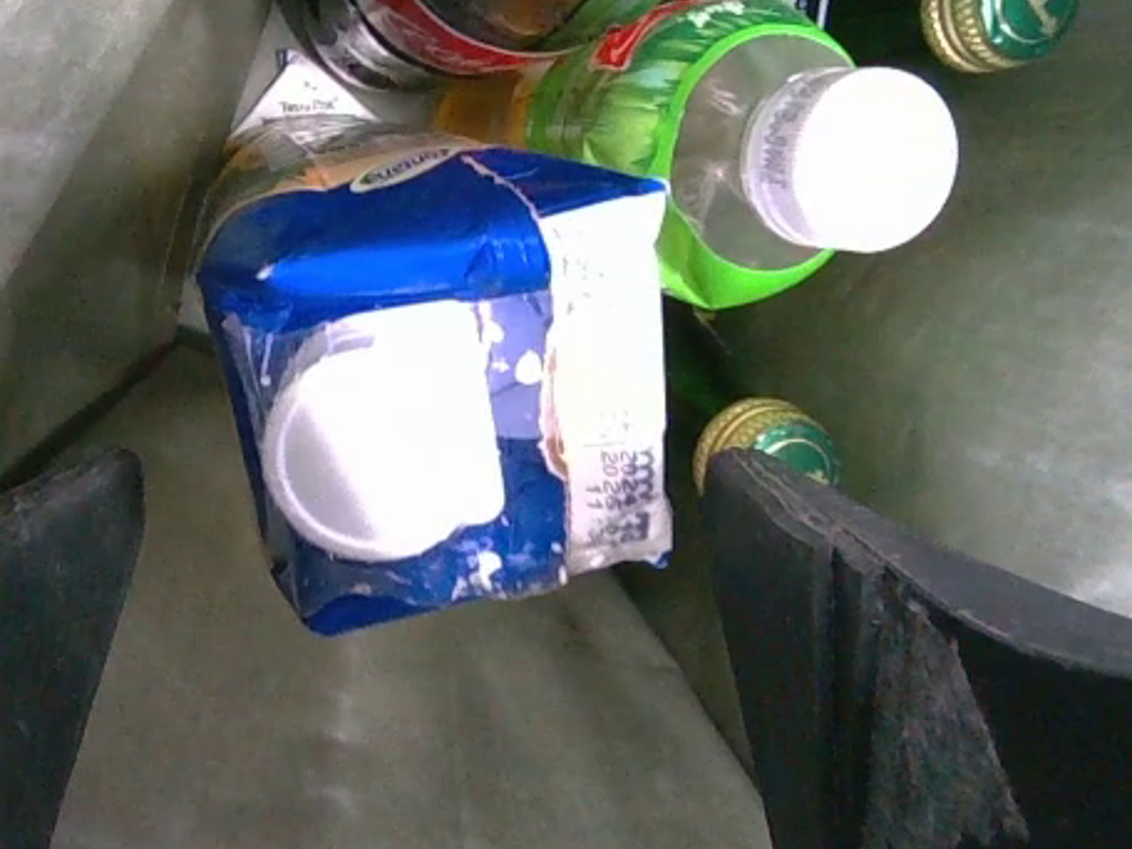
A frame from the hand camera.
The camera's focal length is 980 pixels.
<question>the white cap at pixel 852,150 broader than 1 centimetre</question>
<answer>yes</answer>
